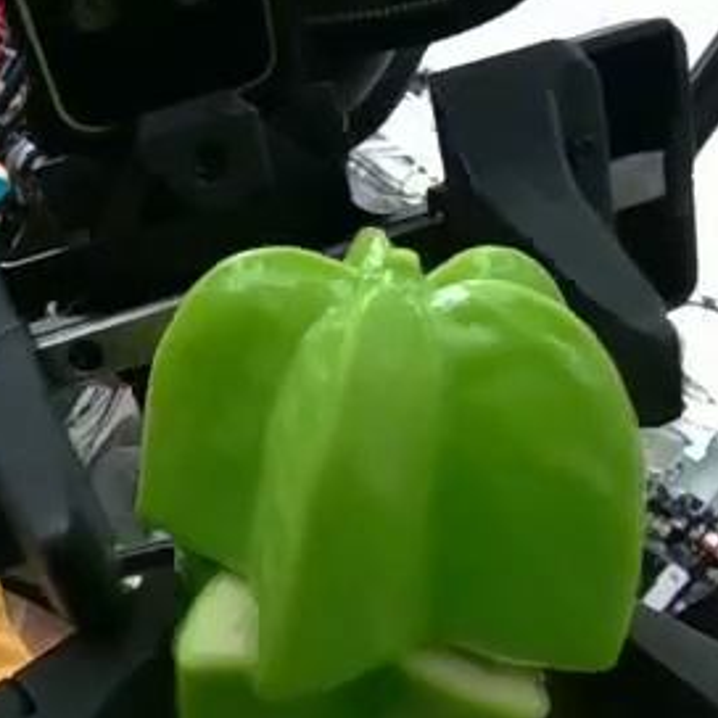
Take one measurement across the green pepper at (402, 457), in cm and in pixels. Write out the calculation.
True span ≈ 4.8 cm
Opposite edges: (141, 482), (638, 435)
Span in the image = √((638 − 141)² + (482 − 435)²) = 499 px
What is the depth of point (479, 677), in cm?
8.3
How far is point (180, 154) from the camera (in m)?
0.154
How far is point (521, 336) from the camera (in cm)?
7.6
